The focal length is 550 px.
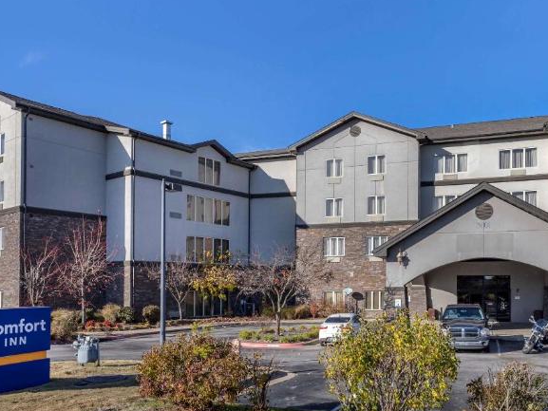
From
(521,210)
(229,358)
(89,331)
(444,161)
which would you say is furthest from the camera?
(444,161)

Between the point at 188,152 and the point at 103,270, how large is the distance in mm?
9903

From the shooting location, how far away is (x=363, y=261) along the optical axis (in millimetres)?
37793

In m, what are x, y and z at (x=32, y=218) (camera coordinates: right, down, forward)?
(-14.22, 0.83, 33.83)

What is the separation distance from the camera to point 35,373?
45.4 ft

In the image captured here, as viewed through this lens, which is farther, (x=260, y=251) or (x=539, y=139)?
(x=260, y=251)

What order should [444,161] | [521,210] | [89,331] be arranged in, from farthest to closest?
[444,161], [89,331], [521,210]

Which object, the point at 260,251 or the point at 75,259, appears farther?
the point at 260,251

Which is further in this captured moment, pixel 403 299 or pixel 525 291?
pixel 525 291

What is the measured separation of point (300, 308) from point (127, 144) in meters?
15.5

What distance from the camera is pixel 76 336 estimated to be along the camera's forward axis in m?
28.1

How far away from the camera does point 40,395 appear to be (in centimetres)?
1229

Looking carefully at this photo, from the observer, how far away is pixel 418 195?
3676cm

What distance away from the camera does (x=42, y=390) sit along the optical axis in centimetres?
1300

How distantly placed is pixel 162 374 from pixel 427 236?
58.4 ft

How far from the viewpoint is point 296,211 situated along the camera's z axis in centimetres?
4028

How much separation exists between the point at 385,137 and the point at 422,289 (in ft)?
48.6

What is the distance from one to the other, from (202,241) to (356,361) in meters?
31.7

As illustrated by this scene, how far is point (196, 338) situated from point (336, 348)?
3.07m

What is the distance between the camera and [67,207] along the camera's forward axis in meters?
35.3

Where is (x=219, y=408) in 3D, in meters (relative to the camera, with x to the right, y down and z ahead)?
(-1.00, 3.81, 10.26)

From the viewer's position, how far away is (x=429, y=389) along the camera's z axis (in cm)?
843

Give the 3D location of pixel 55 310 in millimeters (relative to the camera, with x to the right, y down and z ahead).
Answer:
(-12080, 5901, 31433)
